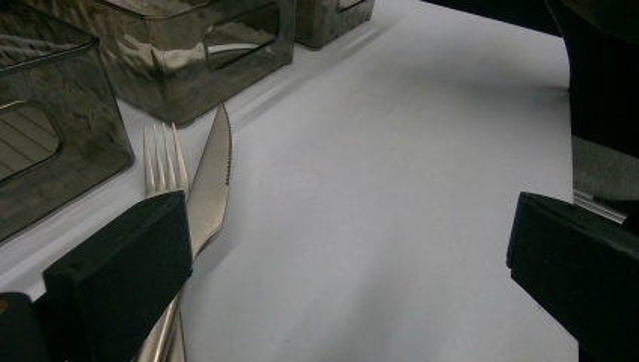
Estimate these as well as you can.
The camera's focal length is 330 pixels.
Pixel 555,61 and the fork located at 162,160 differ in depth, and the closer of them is the fork located at 162,160.
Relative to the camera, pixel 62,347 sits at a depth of 5 cm.
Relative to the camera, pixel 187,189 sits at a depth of 19 cm.
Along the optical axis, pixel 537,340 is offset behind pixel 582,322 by 9 cm.
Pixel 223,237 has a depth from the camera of 18 cm.
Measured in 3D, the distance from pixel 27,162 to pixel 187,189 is 10 cm.
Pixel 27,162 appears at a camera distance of 19 cm.
